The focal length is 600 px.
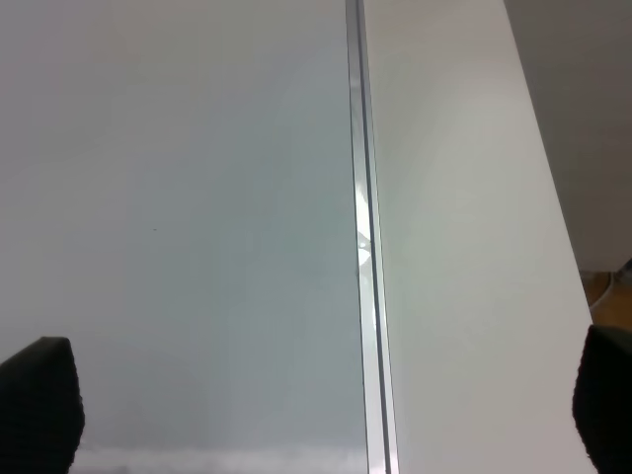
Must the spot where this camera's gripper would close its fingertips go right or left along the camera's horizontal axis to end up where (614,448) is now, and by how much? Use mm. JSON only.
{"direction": "right", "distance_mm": 52}

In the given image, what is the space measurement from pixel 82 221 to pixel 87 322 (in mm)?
78

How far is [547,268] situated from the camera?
0.44m

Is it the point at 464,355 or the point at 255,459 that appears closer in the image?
the point at 255,459

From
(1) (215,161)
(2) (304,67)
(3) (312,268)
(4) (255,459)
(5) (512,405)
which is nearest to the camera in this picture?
(4) (255,459)

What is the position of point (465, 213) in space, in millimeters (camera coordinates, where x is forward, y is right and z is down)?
(463, 113, -18)

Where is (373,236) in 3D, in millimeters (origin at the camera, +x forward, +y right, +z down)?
(437, 40, -1)

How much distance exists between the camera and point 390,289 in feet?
1.35

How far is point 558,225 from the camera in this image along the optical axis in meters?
0.47

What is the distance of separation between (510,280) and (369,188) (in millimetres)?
124

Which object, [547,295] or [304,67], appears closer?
[547,295]

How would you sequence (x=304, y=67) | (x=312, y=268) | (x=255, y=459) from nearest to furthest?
(x=255, y=459) < (x=312, y=268) < (x=304, y=67)

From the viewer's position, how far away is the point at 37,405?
10.0 centimetres

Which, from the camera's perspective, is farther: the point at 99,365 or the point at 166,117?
the point at 166,117

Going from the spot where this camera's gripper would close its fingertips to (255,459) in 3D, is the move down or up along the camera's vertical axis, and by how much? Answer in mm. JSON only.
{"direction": "down", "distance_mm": 92}

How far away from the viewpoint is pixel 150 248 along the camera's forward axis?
1.326 feet

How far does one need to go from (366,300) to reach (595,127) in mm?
624

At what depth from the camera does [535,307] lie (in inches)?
16.58

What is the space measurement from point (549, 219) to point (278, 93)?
24.4 cm

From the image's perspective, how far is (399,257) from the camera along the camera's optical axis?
42.9 cm

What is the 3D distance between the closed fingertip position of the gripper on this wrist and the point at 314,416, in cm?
24.3

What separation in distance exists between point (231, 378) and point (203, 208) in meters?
0.13

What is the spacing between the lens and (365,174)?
472 millimetres

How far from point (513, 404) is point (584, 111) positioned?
23.51 inches

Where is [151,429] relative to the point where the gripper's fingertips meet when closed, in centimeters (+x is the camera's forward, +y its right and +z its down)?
(21.4, -9.4, 7.6)

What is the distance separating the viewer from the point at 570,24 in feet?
2.35

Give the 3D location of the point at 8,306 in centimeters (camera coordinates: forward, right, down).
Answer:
(36.5, -18.6, 4.1)
